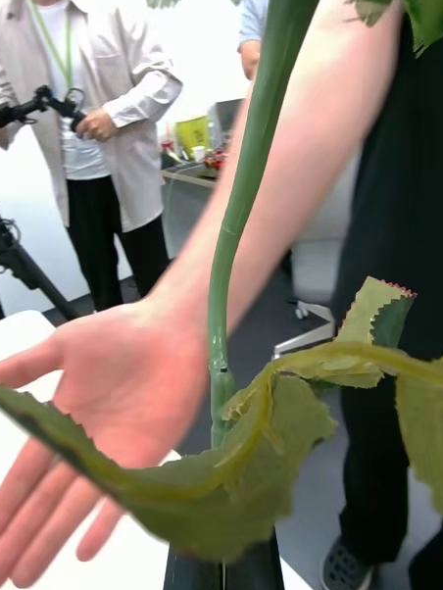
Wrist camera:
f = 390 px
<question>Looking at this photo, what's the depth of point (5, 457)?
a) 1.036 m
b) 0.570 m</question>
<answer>b</answer>
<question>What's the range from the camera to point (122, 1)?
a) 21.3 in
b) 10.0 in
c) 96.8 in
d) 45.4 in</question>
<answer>d</answer>
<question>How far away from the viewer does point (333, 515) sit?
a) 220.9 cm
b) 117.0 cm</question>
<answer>b</answer>
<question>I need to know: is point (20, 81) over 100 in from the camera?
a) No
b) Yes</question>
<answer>a</answer>
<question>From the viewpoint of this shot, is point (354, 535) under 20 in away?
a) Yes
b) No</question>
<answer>b</answer>
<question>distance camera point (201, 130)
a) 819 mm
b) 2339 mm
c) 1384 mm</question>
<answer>b</answer>
